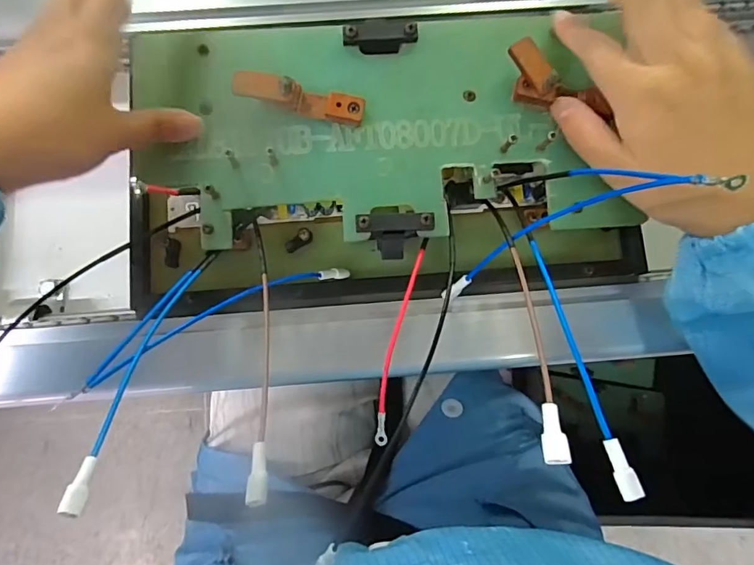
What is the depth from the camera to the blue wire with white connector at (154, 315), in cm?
23.1
